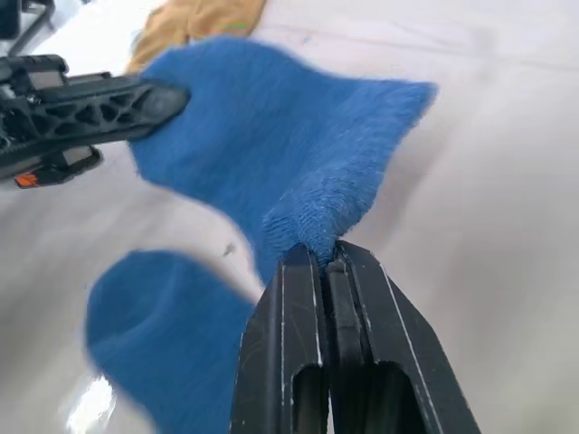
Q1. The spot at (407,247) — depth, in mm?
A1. It's roughly 183 mm from the lens.

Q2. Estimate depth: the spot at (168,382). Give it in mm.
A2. The camera is 175 mm from the spot at (168,382).

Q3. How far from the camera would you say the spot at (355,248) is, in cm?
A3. About 8.7 cm from the camera.

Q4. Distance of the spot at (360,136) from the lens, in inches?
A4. Estimated at 4.3 in.

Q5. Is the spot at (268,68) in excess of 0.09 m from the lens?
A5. yes

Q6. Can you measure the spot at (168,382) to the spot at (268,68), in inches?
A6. ~6.2 in

